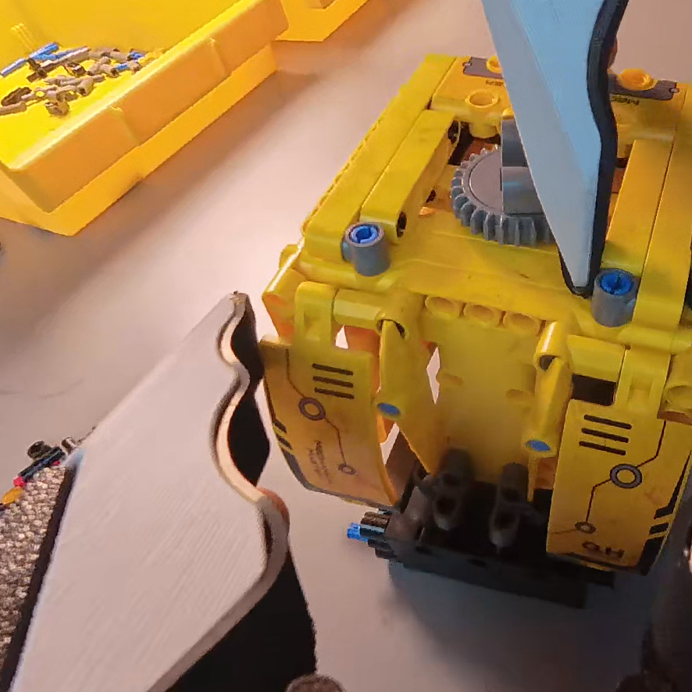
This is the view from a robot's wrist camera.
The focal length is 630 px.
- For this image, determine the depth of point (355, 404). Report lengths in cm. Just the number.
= 13.3
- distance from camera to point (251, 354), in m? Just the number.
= 0.124
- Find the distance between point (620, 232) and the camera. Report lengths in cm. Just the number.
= 11.0
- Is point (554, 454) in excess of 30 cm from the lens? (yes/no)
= no
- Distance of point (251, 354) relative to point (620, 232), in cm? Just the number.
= 7.3
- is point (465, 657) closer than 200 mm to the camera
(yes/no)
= yes
